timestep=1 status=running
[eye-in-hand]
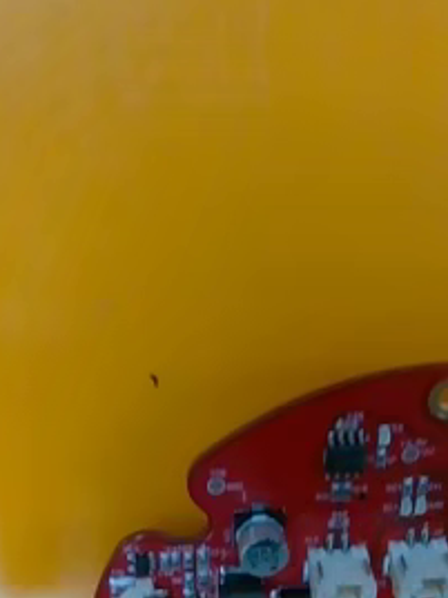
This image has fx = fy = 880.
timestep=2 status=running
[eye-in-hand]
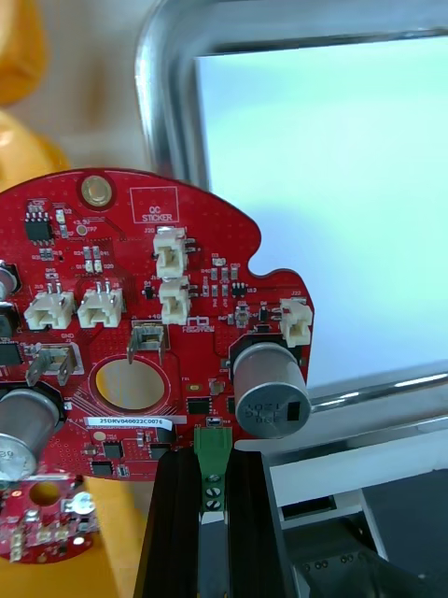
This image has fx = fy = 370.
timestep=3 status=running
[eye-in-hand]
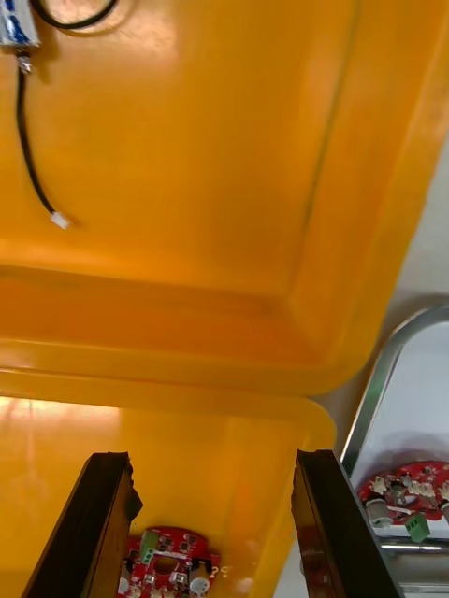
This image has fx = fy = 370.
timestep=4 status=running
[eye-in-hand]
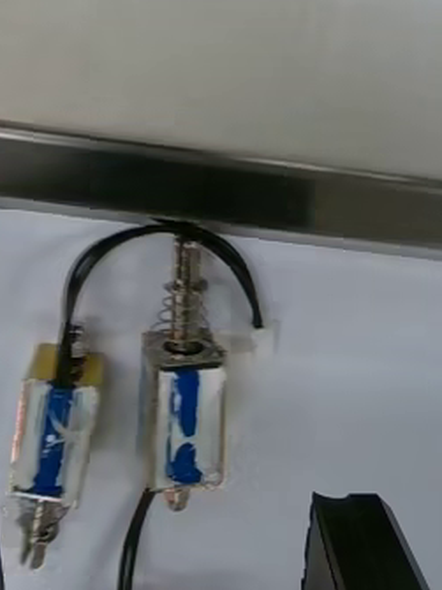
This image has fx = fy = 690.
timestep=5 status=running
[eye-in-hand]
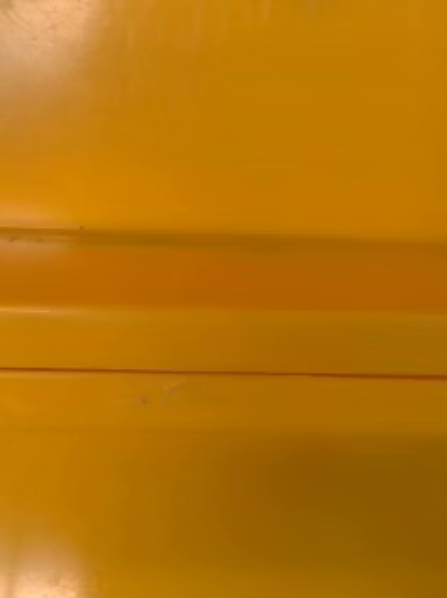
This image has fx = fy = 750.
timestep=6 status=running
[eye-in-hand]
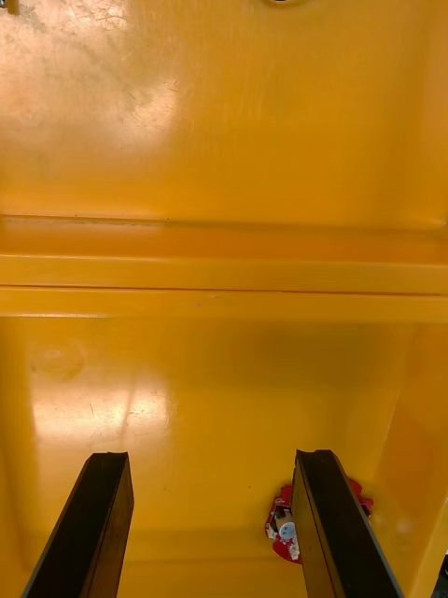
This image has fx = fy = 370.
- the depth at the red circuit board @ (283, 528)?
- It's about 11.4 in away.
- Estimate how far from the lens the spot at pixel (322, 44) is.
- Somewhere near 7.7 in.
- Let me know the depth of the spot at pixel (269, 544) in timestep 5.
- The depth is 10.2 in.
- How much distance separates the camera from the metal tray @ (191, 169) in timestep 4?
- About 4.2 in.
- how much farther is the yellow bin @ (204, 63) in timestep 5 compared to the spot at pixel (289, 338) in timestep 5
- 1.8 in, approximately.
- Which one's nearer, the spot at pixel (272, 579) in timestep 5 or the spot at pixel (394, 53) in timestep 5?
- The spot at pixel (394, 53) in timestep 5.
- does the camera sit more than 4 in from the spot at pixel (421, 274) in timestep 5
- yes
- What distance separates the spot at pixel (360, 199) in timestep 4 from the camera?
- Close to 4.5 in.
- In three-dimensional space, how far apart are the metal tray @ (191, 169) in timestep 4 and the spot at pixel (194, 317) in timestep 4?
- I get 2.0 in.
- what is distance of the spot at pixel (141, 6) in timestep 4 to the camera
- That's 4.9 in.
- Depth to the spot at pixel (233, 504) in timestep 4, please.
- That's 6.9 in.
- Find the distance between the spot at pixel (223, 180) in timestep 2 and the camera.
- Maybe 7.7 in.
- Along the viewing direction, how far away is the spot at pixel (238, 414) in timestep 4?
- That's 6.5 in.
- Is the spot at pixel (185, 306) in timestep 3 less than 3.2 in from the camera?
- no
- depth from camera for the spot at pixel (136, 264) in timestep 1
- The camera is 4.5 in from the spot at pixel (136, 264) in timestep 1.
